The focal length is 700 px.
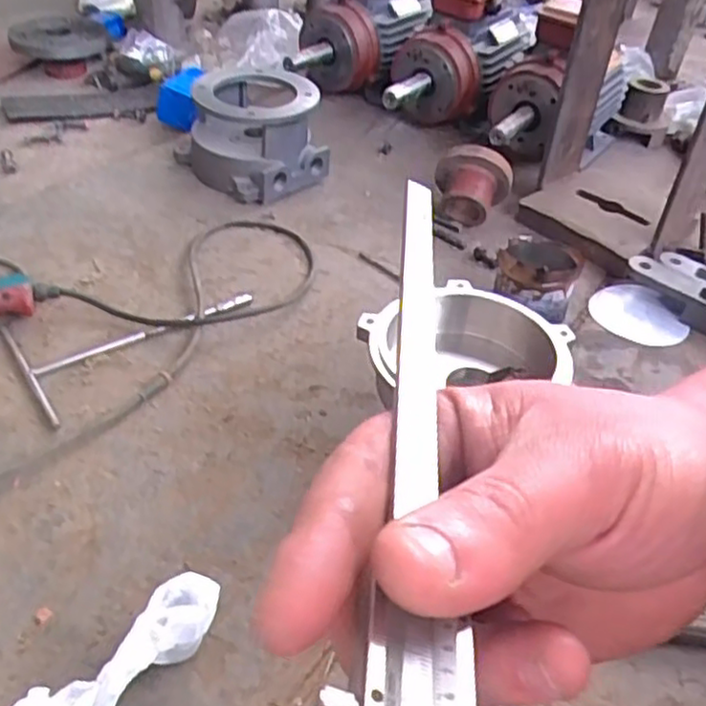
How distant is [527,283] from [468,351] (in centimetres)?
14.0

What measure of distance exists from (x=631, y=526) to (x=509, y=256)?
740 mm

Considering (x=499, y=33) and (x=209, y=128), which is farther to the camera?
(x=499, y=33)

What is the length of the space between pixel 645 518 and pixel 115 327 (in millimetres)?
773

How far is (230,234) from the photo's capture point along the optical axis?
102.2cm

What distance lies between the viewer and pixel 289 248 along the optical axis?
1.002m

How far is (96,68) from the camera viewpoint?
4.558 ft

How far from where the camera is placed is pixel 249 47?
135.3 cm

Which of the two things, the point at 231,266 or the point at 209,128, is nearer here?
the point at 231,266

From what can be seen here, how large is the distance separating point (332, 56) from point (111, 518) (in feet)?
3.212

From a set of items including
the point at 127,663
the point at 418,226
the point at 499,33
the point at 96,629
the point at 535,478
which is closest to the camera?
the point at 535,478

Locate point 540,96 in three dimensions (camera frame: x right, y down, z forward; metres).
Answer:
(0.307, -0.419, 1.144)

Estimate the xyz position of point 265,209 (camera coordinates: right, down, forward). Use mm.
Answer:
(-134, -220, 1070)

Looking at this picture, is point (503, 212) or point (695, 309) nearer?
point (695, 309)

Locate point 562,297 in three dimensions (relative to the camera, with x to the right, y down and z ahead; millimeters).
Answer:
(260, -69, 873)

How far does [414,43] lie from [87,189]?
1.950 feet

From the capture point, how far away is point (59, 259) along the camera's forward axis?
94.5cm

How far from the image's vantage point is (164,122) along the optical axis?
1279 mm

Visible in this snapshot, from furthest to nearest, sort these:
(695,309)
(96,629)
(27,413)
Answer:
(695,309), (27,413), (96,629)

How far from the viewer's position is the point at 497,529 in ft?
0.482

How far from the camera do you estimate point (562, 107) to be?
1.025 metres

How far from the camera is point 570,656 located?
0.160 meters

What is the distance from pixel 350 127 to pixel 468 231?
391 mm
